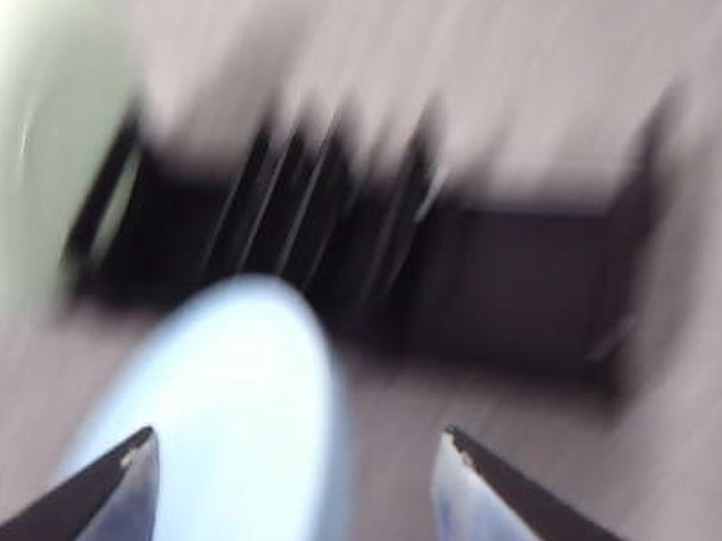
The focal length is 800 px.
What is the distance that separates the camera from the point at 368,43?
0.58 m

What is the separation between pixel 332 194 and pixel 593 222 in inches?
5.64

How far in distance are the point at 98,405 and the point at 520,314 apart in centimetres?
26.2

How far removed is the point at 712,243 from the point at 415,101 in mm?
206

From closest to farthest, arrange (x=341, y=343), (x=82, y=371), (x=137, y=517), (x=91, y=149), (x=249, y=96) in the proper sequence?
1. (x=137, y=517)
2. (x=341, y=343)
3. (x=91, y=149)
4. (x=82, y=371)
5. (x=249, y=96)

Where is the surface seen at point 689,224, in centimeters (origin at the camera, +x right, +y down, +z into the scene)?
(17.0, -2.4, 43.5)

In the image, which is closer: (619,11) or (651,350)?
(651,350)

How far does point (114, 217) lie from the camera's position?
0.51m

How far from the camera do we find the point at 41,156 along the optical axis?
0.42 metres

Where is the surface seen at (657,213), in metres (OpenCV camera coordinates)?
(0.157, -0.030, 0.442)

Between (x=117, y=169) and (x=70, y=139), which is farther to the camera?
(x=117, y=169)

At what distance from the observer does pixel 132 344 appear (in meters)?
0.51

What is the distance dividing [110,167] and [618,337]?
12.32 inches

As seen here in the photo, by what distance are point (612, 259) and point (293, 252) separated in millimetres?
167

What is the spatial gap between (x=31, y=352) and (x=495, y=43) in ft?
1.22

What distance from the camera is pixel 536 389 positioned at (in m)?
0.41

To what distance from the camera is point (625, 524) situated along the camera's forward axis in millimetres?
370

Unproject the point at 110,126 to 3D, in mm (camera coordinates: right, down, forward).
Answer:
(-153, -88, 482)

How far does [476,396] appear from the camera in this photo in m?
0.42

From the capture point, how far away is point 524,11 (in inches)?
21.54

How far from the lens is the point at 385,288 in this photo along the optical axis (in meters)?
0.43

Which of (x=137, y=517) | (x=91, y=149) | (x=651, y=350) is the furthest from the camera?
(x=91, y=149)
